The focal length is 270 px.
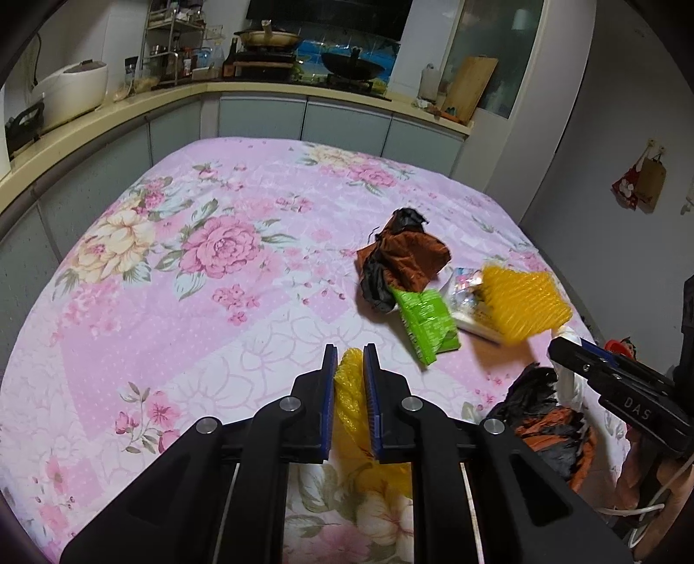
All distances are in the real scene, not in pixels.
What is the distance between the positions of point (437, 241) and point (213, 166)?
31.0 cm

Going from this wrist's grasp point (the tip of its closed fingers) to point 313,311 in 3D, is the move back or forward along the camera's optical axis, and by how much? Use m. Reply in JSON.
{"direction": "forward", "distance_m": 0.063}

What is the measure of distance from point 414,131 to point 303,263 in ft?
3.53

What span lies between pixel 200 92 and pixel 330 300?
1.05 m

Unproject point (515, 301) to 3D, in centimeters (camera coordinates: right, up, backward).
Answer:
(12.4, -1.0, -16.8)

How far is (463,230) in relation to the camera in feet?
1.11

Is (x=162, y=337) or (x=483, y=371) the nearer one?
(x=162, y=337)

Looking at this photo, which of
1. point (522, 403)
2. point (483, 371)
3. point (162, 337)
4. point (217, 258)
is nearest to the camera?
point (522, 403)

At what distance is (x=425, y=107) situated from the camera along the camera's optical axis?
3.857 feet

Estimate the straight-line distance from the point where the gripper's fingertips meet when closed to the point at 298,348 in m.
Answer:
0.05

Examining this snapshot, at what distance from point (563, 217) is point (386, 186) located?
7.453 feet

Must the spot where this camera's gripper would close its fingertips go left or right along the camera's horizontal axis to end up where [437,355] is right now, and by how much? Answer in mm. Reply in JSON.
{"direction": "right", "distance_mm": 68}

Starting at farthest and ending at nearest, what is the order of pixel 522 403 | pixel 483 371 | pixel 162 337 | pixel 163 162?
pixel 163 162 > pixel 483 371 > pixel 162 337 > pixel 522 403

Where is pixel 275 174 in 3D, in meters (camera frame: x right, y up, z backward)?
(-0.096, 0.154, -0.329)

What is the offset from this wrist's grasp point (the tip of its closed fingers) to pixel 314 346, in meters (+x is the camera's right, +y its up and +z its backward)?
(-0.021, -0.003, -0.043)

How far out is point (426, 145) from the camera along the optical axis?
1054 millimetres

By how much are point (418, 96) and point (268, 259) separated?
1.64m

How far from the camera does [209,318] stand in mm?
168

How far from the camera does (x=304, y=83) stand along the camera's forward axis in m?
0.88

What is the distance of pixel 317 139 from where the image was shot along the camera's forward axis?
3.246 ft

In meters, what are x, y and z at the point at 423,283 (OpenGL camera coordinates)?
(0.065, 0.004, -0.222)

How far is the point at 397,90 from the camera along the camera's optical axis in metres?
1.27

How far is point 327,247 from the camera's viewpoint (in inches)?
9.80

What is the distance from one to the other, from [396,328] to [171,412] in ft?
0.54

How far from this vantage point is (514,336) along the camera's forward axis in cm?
15.9

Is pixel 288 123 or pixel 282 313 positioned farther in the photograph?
pixel 288 123

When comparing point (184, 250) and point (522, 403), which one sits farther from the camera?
point (184, 250)
